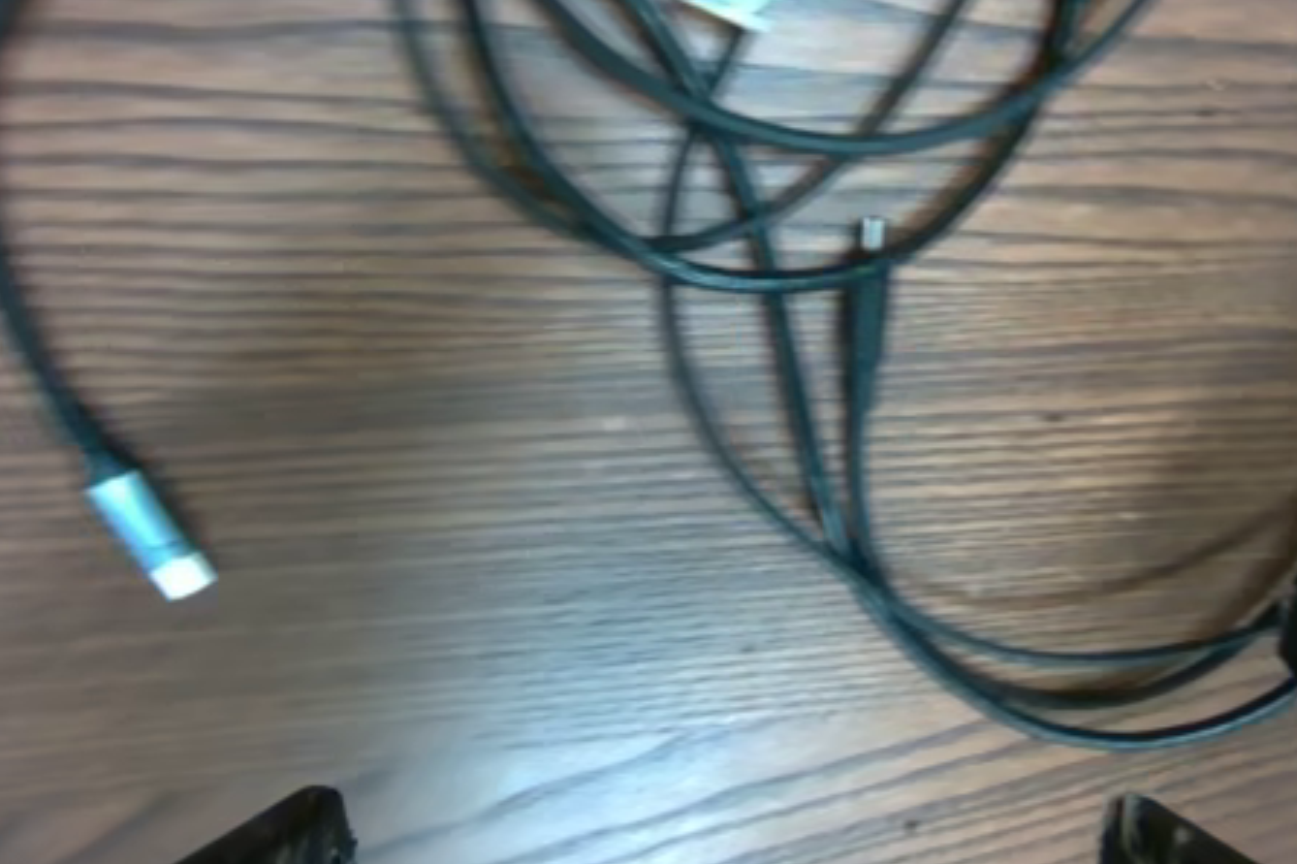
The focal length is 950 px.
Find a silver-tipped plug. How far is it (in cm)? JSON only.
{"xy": [126, 501], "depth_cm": 18.5}
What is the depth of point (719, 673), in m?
0.229
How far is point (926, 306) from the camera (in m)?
0.207
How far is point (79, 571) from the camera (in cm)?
19.5
